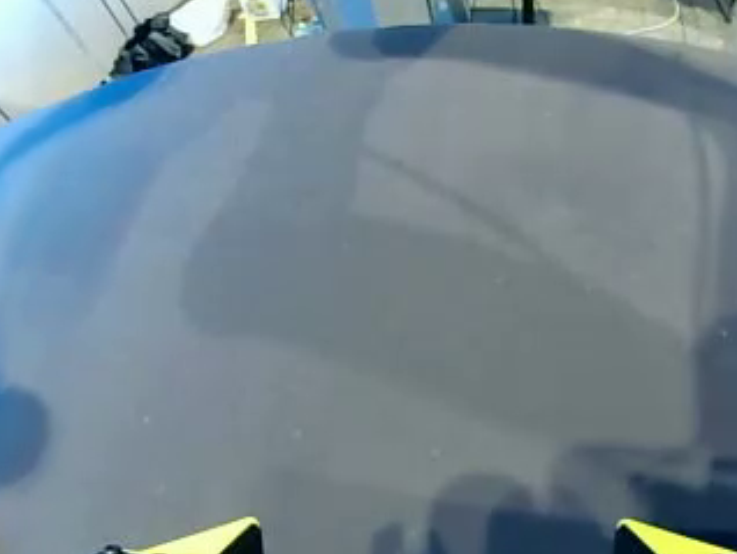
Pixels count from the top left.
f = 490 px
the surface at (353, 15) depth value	84.8 cm
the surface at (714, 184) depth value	33.7 cm
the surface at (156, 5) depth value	229.9 cm
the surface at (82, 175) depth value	59.8 cm
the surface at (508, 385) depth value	30.9 cm
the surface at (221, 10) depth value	222.9 cm
